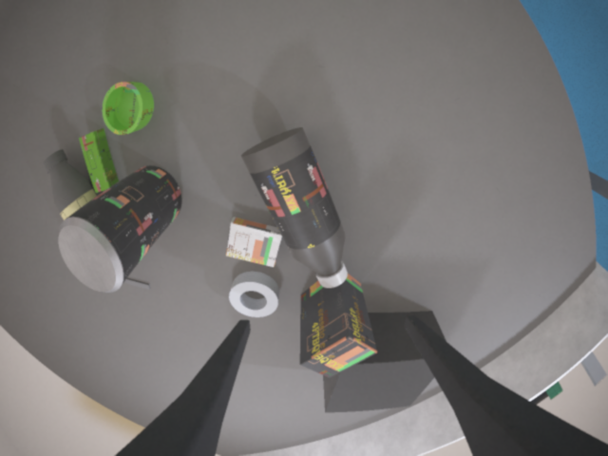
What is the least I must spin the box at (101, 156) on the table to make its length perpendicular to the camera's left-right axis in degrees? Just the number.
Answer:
7
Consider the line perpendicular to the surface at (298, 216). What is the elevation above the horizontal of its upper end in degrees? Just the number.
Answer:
89
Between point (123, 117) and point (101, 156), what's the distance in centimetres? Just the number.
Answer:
5
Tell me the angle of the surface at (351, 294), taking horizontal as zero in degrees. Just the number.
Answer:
90
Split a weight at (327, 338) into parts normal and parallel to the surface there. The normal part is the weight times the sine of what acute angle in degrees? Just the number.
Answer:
0
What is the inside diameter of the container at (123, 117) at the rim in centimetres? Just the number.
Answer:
4
